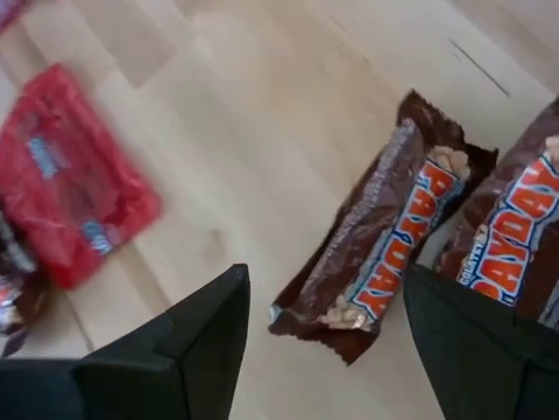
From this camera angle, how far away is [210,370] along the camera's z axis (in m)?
0.07

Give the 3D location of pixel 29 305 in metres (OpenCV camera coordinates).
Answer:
(-0.113, 0.043, 0.173)

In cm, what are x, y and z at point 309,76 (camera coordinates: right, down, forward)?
(1.4, -6.0, 17.0)

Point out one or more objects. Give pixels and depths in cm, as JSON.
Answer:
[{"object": "red packet", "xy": [66, 169], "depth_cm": 18.7}]

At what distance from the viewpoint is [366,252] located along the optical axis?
0.13m

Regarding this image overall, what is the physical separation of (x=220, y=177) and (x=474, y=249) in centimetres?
10.9

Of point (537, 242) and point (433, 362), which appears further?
point (537, 242)

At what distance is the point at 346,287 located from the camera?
130 mm

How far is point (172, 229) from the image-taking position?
0.18 meters

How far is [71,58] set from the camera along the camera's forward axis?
0.692ft

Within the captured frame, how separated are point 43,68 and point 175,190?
11.5 cm

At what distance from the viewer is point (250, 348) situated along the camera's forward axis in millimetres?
157

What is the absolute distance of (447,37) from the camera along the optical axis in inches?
6.13

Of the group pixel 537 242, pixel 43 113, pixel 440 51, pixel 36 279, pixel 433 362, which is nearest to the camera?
pixel 433 362

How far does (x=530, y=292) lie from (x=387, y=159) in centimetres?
6.4

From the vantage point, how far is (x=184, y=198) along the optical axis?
177 millimetres

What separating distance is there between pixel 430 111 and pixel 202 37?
119 millimetres

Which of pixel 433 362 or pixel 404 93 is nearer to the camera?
pixel 433 362
